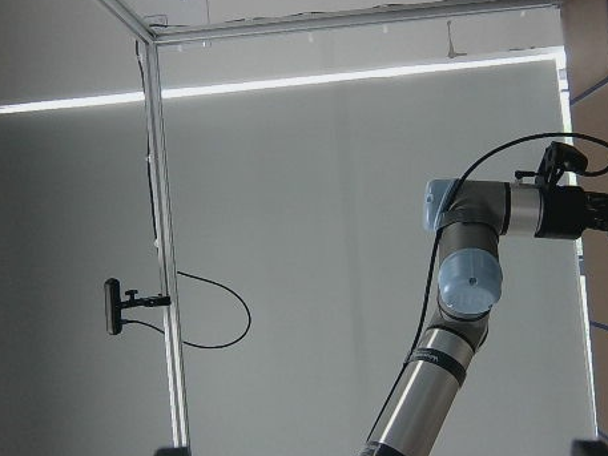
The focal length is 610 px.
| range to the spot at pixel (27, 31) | 249.0 cm |
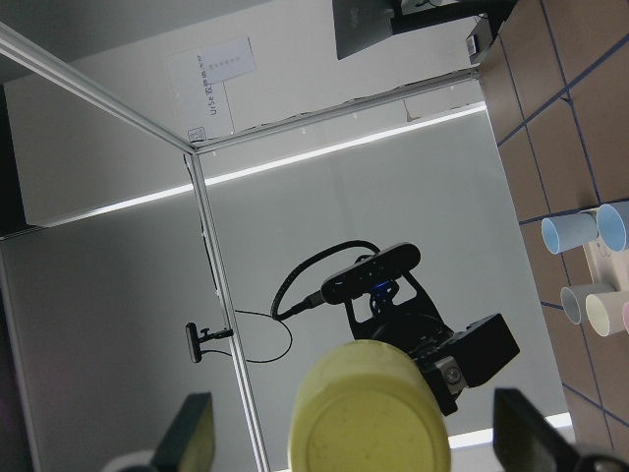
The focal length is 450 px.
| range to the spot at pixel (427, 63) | 242.2 cm |
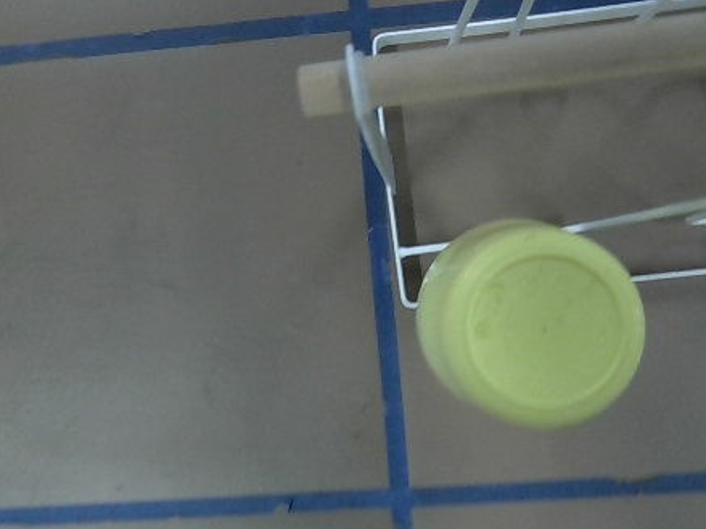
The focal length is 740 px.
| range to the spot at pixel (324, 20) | 37.3 cm |
